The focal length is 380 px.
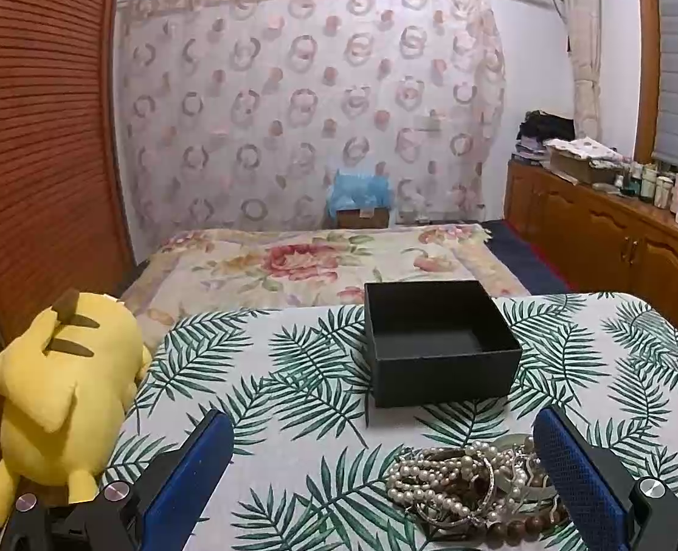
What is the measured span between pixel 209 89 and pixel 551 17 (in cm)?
221.5

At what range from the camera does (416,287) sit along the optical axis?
395 millimetres

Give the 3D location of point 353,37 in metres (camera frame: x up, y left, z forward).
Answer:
(1.364, -0.041, 1.830)

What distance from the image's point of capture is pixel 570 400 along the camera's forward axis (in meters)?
0.294

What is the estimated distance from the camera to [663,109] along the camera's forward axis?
50.23 inches

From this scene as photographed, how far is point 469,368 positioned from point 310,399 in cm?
14.3

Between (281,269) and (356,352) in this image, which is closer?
(356,352)

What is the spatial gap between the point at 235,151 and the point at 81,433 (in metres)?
1.871

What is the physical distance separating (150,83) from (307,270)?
160.4 centimetres

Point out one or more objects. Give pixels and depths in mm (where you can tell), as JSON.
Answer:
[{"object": "open black box", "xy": [437, 344], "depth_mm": 386}, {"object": "yellow plush toy", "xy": [58, 396]}, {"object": "bed", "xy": [324, 262], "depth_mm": 1291}]

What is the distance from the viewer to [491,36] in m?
1.829

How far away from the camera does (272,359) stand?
0.376 meters

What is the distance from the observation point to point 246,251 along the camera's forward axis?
4.496ft

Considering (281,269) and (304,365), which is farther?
(281,269)

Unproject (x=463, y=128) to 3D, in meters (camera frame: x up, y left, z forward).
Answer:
(0.911, -0.730, 2.064)

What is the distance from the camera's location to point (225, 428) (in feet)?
0.348

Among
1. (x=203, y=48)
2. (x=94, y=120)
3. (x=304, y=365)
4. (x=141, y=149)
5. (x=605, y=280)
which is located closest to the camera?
(x=304, y=365)

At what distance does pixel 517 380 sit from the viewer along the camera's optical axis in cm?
32.8
